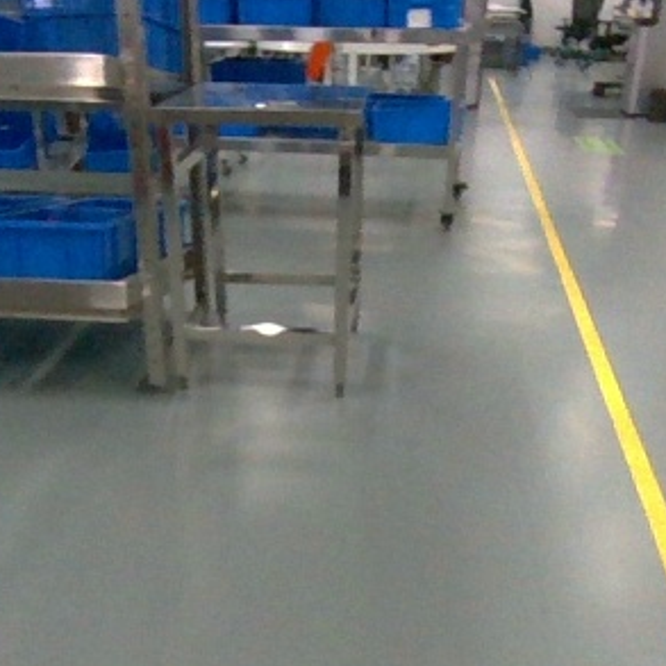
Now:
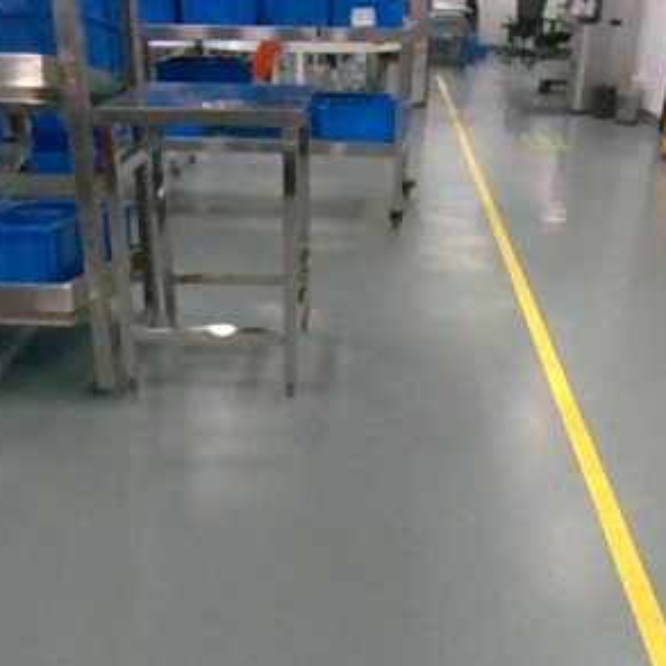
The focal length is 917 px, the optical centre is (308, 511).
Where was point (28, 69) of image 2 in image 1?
[89, 69]
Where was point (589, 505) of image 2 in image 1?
[640, 513]
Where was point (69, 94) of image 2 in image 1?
[129, 94]
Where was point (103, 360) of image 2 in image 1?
[154, 357]
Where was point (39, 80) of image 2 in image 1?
[100, 80]
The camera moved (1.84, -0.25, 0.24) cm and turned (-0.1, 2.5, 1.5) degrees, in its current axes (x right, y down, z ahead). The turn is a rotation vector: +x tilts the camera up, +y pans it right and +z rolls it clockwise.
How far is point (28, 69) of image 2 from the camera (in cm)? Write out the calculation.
In image 1: (89, 69)
Lens distortion: small
With the camera's turn undone = (89, 69) rotated by (0.1, -2.5, -1.5) degrees = (34, 68)
Shift in x = 34 − 28 = 6 px, too small to triangulate
Depth by eye ≈ 209.7 cm
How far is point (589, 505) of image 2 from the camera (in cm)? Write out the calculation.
In image 1: (640, 513)
Lens distortion: small
With the camera's turn undone = (640, 513) rotated by (0.1, -2.5, -1.5) degrees = (595, 503)
Shift in x = 595 − 589 = 6 px, too small to triangulate
Depth by eye ≈ 214.6 cm
